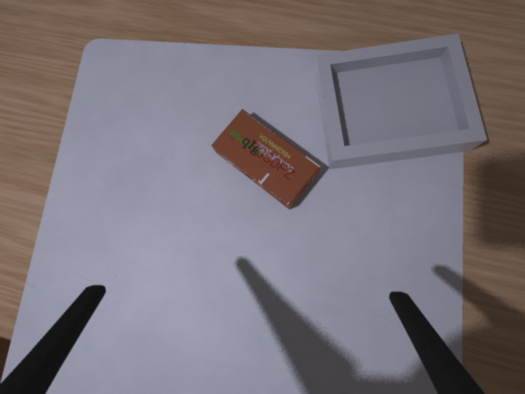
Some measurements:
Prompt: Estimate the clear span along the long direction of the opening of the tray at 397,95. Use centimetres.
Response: About 8 cm

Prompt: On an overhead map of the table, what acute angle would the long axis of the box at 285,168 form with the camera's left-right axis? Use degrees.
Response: About 39°

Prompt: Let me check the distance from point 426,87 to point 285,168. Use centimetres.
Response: About 11 cm

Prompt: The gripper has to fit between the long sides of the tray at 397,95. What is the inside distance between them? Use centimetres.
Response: About 6 cm

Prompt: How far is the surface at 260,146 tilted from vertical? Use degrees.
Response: About 90°

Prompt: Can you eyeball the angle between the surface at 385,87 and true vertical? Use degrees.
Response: About 90°

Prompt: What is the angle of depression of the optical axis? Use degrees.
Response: About 77°

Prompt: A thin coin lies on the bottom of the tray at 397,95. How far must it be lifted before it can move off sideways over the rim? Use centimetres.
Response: About 1 cm

